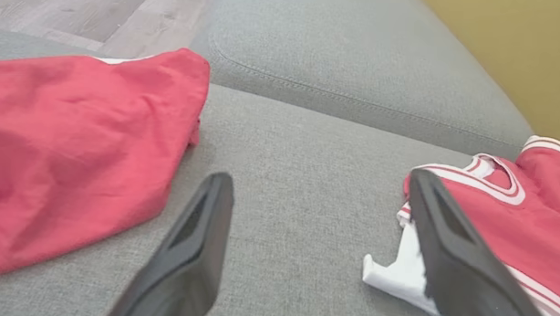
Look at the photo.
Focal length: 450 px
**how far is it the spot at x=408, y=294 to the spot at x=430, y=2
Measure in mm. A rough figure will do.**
about 1293 millimeters

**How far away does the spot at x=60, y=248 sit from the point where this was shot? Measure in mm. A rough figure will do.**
about 219 millimeters

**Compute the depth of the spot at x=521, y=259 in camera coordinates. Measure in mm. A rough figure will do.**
about 292 millimeters

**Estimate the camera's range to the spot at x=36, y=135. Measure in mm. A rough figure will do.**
about 229 millimeters

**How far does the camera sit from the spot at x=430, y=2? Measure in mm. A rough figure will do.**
about 1341 millimeters

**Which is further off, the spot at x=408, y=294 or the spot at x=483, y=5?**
the spot at x=483, y=5

